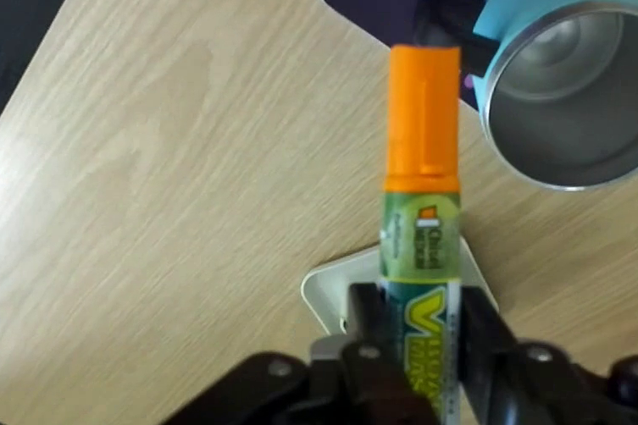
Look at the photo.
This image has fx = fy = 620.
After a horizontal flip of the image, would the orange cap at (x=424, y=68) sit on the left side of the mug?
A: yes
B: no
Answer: B: no
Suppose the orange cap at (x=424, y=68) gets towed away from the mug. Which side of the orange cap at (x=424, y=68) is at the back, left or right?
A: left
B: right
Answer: B: right
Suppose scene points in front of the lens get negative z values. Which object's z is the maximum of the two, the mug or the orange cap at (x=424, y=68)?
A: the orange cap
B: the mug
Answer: A: the orange cap
